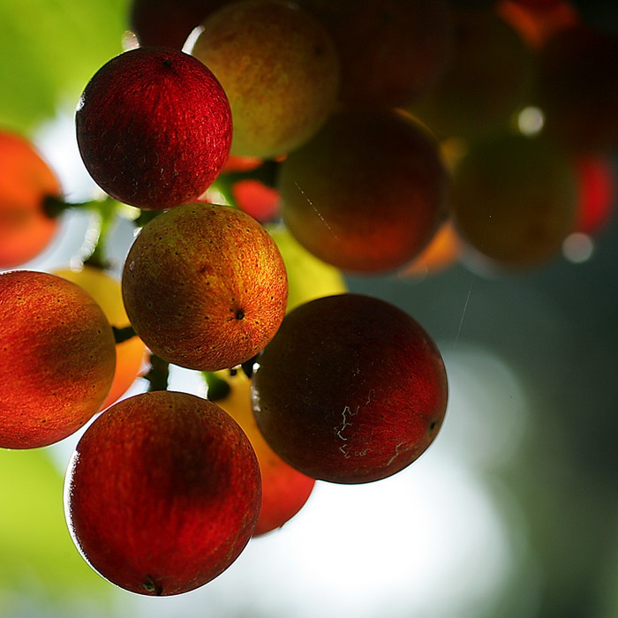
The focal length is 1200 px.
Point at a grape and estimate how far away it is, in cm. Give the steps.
Pixel: (162, 492)
Endpoints: (131, 591), (194, 396)
Apparent size = √((194 − 131)² + (591 − 396)²) = 205 px
Physical size ≈ 1.8 cm
Depth = focal length × physical size ÷ apparent size = 1200 × 1.8 ÷ 205 = 10.5 cm
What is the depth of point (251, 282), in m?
0.104
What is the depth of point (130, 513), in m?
0.101
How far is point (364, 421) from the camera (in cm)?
10.9
